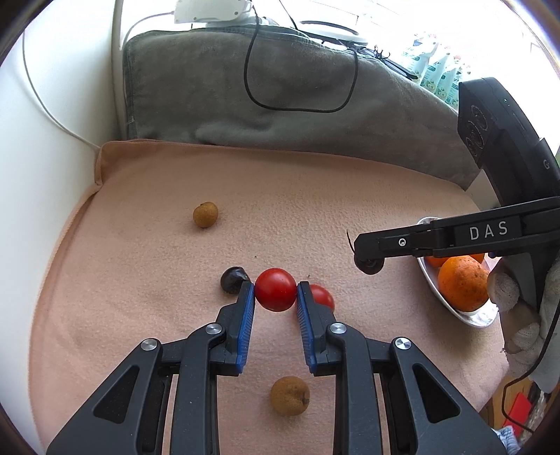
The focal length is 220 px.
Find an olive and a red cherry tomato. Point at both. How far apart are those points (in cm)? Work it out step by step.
Olive: pixel (234, 277), depth ~ 17.0 cm
Red cherry tomato: pixel (275, 285), depth ~ 11.4 cm
Gap in the image plane ~ 3.5 cm
Depth gap = 17.0 - 11.4 = 5.6 cm
Distance = sqrt(gap in the image plane**2 + depth gap**2) = sqrt(3.5**2 + 5.6**2) = 6.6 cm
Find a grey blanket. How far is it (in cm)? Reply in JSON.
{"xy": [183, 79], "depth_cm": 22.3}
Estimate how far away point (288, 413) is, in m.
0.10
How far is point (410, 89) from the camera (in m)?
0.25
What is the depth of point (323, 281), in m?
0.20
